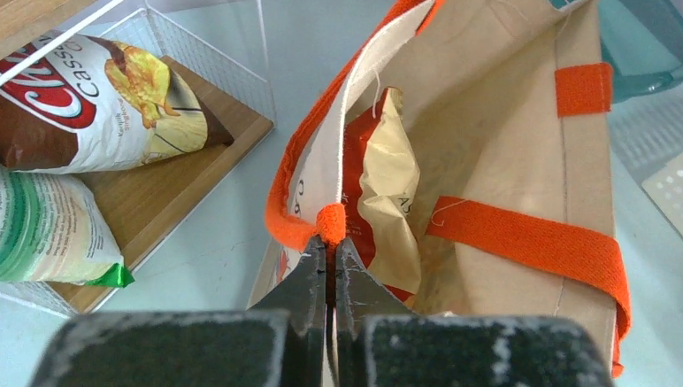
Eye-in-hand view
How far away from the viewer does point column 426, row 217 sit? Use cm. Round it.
Close to 35 cm.
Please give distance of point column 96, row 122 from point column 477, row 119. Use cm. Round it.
Looks like 32 cm.
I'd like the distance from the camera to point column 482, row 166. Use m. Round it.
Point column 482, row 166 sits about 0.31 m away.
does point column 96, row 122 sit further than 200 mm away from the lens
yes
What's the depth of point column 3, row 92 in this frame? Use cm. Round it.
26 cm, roughly.
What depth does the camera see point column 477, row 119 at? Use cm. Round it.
33 cm, roughly.
